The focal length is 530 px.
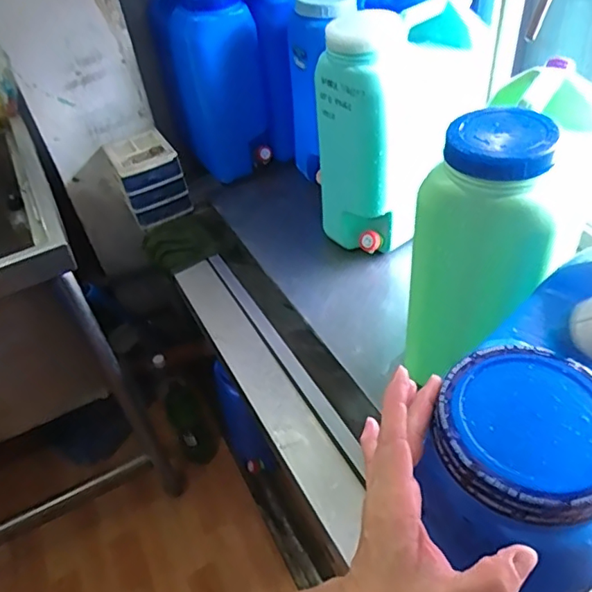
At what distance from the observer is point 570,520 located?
12.48 inches

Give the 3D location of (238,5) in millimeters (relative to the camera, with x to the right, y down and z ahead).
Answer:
(-126, -634, 1158)

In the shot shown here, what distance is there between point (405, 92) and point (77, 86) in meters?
0.748

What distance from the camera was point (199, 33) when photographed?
116.5 centimetres

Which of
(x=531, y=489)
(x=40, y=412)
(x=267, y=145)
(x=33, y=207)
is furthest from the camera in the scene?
(x=267, y=145)

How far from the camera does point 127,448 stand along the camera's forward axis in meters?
1.520

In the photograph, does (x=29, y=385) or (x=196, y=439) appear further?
(x=196, y=439)

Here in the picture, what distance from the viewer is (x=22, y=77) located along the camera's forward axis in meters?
1.156

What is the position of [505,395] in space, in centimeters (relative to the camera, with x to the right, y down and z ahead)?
(14.2, 6.8, 36.1)

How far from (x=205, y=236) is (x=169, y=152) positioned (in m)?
0.209

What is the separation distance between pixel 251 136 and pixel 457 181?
2.818ft

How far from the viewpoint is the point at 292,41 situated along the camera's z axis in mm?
1154

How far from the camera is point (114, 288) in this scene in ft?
5.160

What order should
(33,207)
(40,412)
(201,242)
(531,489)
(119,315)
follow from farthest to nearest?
(119,315) → (201,242) → (40,412) → (33,207) → (531,489)

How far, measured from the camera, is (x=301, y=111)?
1.263 metres

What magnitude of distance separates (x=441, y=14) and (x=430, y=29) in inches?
1.15

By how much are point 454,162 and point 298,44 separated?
705 mm

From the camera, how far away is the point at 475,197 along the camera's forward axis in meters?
0.588

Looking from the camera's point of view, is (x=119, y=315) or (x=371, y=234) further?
(x=119, y=315)

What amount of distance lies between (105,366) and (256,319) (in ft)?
1.046

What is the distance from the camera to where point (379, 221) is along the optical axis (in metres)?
1.063

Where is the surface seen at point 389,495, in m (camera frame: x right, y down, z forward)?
(0.056, 0.119, 0.316)
